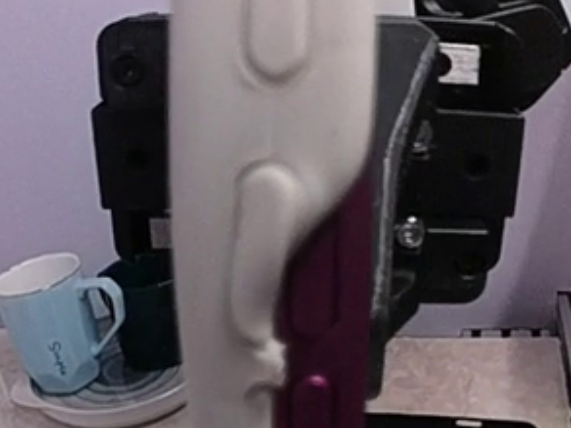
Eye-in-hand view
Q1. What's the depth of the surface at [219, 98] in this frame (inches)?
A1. The surface at [219, 98] sits about 1.7 in away.

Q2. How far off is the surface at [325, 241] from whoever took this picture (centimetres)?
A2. The surface at [325, 241] sits about 4.5 cm away.

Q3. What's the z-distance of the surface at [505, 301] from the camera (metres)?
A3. The surface at [505, 301] sits about 0.684 m away.

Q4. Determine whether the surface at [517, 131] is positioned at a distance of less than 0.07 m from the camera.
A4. Nope

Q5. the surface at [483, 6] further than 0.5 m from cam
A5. Nope

